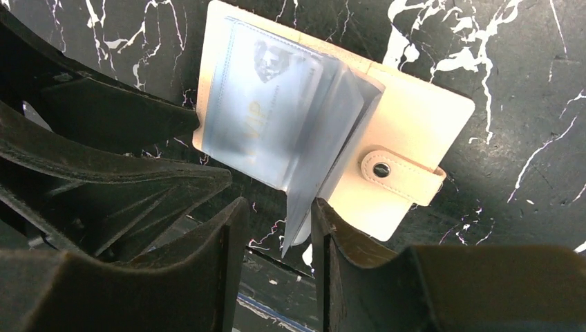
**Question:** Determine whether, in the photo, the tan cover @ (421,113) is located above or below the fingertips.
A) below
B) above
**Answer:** B)

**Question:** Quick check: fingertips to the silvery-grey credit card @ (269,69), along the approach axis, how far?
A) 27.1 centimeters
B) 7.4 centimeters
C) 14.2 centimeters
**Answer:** B)

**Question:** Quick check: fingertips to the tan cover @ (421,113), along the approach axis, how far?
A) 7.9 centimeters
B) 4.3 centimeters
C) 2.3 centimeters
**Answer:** B)

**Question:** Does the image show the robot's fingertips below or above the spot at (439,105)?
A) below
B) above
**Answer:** A)

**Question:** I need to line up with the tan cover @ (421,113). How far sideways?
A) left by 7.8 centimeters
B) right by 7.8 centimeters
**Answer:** B)

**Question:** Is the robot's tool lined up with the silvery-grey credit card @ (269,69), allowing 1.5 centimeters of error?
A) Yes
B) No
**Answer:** B)

